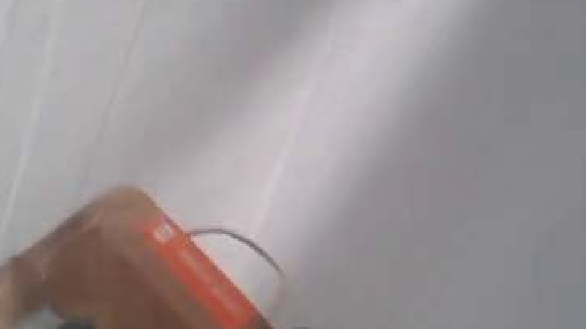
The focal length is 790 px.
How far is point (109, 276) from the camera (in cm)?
34.0
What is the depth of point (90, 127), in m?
0.641
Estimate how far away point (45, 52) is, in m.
0.644
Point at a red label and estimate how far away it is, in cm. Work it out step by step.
Location: (215, 291)
Edges: (152, 222), (246, 325)
Size in pixels = sqrt((246 - 152)^2 + (325 - 222)^2) = 139 px
Real size: about 6.1 cm
Distance = focal length * real size / size in pixels = 790 * 6.1 / 139 = 34.7 cm
